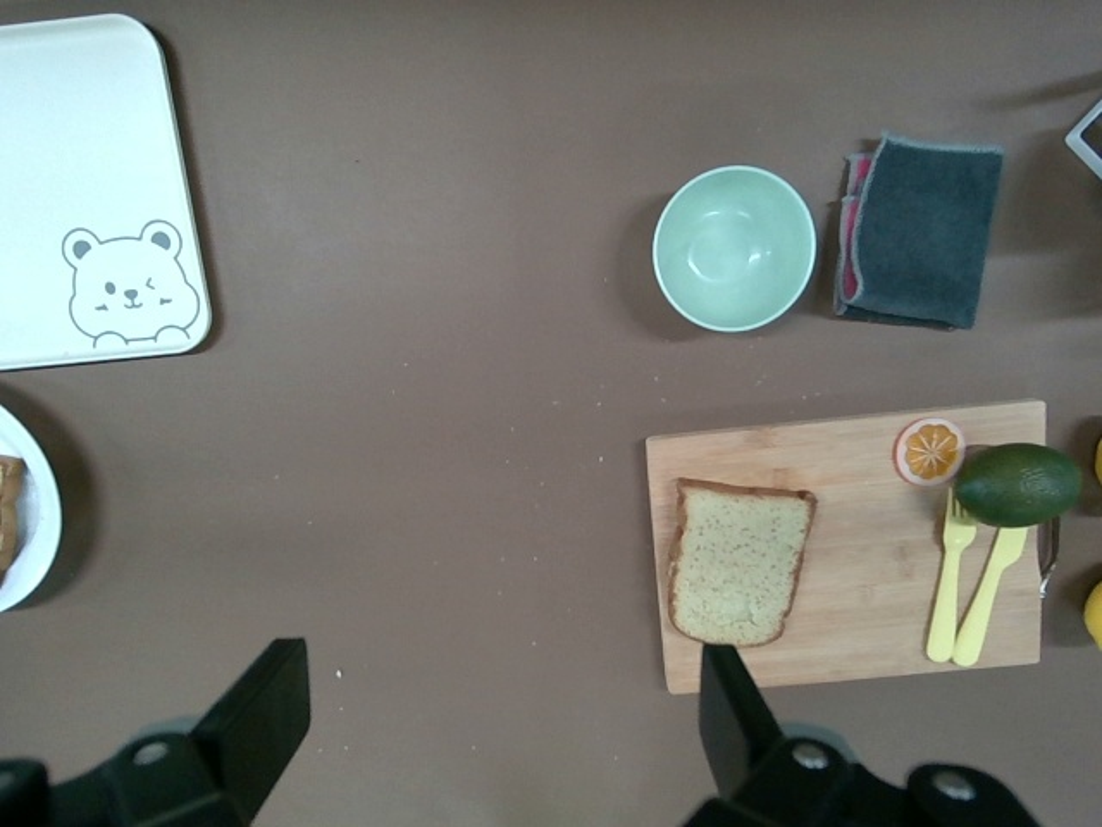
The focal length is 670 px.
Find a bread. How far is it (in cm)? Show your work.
Pixel: (736, 559)
Endpoints: (672, 558), (799, 571)
Span in the image = sqrt((799 - 672)^2 + (571 - 558)^2) = 128 px
Actual span ≈ 10.7 cm
Depth = focal length * actual span / span in the image = 670 * 10.7 / 128 = 56.0 cm
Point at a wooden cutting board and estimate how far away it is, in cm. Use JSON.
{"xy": [858, 619], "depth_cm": 58.3}
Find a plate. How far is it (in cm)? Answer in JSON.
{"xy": [40, 500], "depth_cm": 59.0}
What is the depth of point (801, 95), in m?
0.52
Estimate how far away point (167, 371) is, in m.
0.58
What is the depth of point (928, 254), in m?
0.52
